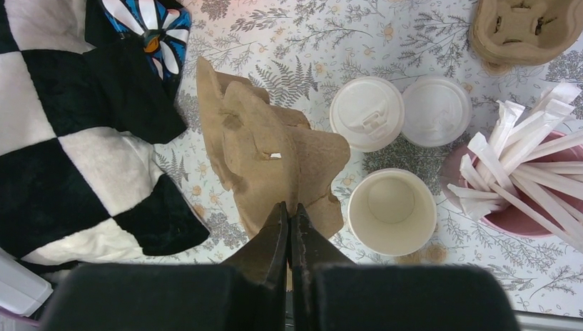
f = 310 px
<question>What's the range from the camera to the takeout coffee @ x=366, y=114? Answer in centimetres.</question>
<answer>36.5 centimetres.</answer>
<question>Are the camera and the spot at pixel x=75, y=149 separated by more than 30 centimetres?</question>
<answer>Yes.</answer>
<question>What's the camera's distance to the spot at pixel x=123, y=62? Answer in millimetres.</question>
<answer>494 millimetres.</answer>
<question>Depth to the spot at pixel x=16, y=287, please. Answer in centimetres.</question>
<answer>47.0 centimetres.</answer>
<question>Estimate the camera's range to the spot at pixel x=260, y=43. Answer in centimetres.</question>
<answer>53.1 centimetres.</answer>
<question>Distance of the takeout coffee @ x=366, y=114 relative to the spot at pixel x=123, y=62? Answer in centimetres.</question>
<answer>39.4 centimetres.</answer>
